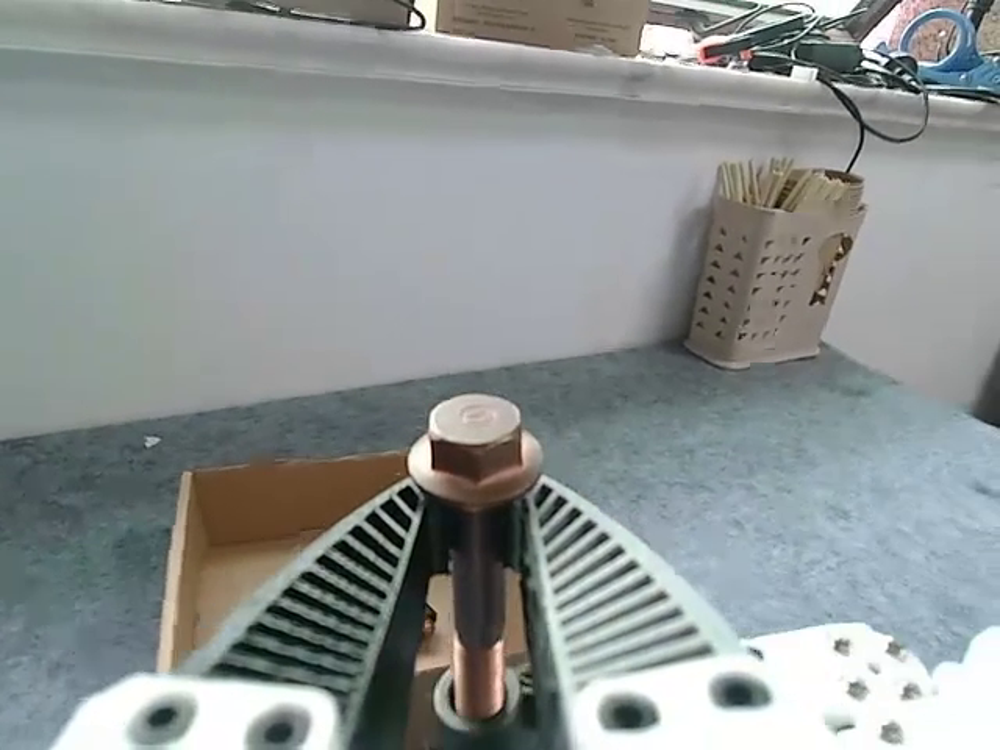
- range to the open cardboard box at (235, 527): 38.4 cm
